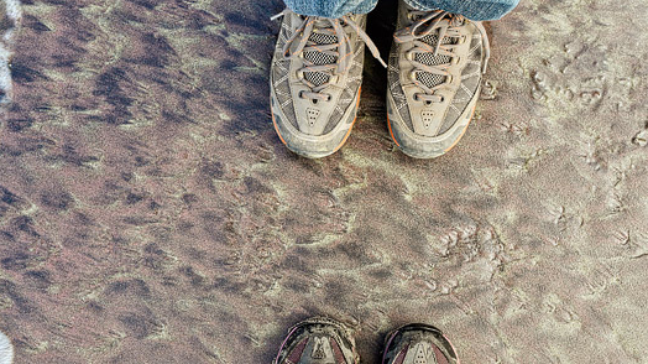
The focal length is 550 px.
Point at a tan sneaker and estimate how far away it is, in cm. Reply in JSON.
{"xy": [433, 79], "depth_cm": 62.9}
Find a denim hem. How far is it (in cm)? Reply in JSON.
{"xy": [455, 5], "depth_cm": 55.9}
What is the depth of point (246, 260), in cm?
65.8
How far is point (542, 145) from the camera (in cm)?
66.4
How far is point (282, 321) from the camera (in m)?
0.66
